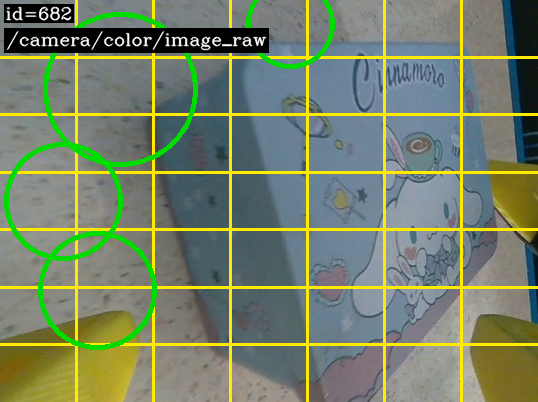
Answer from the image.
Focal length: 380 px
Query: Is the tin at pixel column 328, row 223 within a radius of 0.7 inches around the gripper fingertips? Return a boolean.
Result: False
